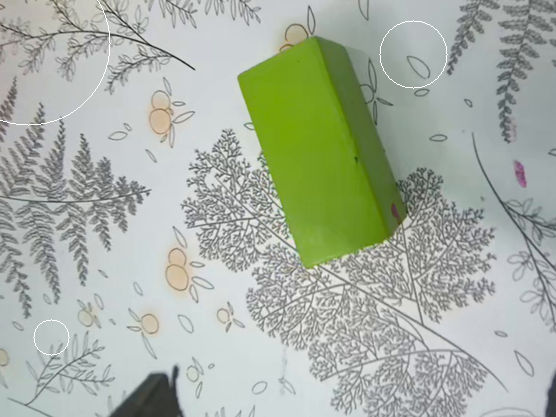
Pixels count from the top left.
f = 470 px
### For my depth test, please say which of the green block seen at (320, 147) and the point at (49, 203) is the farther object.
The point at (49, 203).

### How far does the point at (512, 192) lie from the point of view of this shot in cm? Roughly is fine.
Approx. 15cm.

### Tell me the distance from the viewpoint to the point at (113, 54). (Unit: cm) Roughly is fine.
Approx. 21cm.

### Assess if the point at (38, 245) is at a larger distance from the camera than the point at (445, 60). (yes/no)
Yes.

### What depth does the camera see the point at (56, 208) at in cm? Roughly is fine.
Approx. 23cm.

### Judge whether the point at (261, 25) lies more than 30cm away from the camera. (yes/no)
No.

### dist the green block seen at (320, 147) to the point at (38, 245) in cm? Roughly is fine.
Approx. 16cm.

